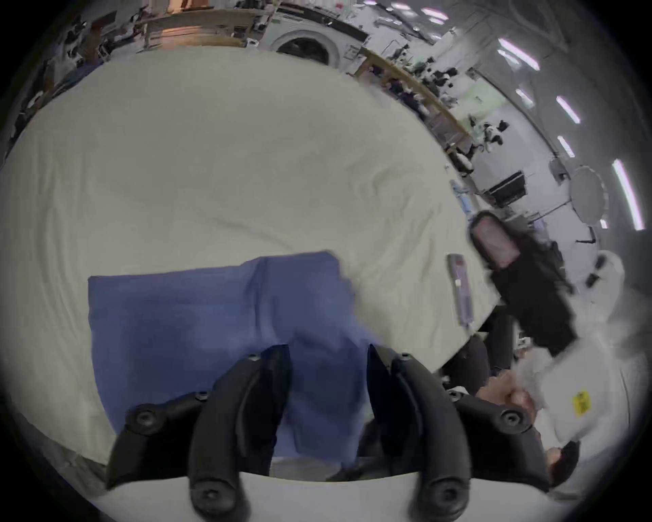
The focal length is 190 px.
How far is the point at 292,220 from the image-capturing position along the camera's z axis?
0.22m

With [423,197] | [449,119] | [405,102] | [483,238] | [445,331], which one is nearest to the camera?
[483,238]

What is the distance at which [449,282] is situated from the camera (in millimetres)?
354

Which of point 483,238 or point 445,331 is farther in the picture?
point 445,331

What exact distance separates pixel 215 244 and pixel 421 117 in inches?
184.82

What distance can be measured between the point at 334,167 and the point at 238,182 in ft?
0.52

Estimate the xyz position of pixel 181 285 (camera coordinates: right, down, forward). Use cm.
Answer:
(-12.7, 2.1, 13.8)

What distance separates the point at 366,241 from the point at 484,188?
5117 mm

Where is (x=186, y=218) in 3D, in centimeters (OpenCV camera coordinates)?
(-14.1, -4.4, 16.0)

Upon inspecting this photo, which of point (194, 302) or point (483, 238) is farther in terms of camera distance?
point (194, 302)

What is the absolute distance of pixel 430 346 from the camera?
0.895ft

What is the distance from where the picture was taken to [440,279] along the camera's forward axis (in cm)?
33.8

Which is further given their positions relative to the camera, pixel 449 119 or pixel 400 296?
pixel 449 119

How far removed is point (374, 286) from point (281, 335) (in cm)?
14.2

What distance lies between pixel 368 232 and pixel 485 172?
16.636 ft

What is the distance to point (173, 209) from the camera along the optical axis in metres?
0.15

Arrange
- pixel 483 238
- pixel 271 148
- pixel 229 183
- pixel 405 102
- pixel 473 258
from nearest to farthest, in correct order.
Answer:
pixel 483 238 → pixel 229 183 → pixel 271 148 → pixel 473 258 → pixel 405 102

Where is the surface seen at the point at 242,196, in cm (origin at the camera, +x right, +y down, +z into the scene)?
(-9.4, -7.3, 19.8)

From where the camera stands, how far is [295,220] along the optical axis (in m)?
0.22

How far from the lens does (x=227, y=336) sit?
140 millimetres

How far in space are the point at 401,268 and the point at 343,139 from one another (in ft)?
0.88

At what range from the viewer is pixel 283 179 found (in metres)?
0.23

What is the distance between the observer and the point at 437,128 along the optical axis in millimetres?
3380
